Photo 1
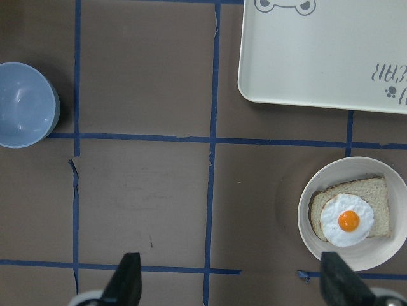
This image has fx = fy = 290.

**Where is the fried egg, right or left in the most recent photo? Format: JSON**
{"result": "right"}

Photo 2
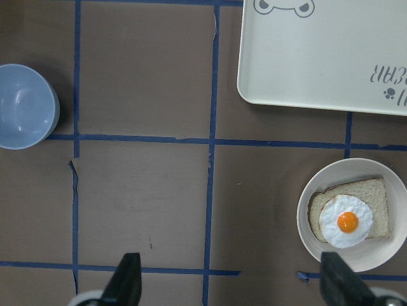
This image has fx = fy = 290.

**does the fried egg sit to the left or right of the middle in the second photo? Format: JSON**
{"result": "right"}

